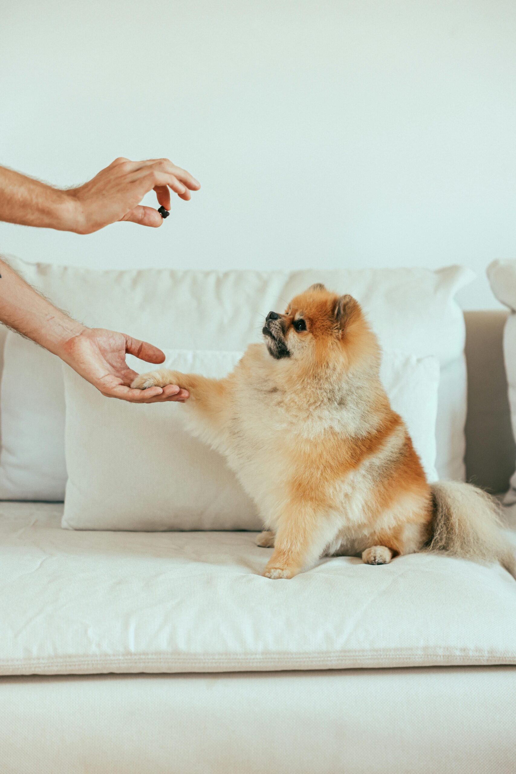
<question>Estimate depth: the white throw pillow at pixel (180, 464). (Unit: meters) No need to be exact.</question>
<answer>About 1.17 m.</answer>
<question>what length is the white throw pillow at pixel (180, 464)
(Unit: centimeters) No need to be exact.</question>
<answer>About 52 cm.</answer>
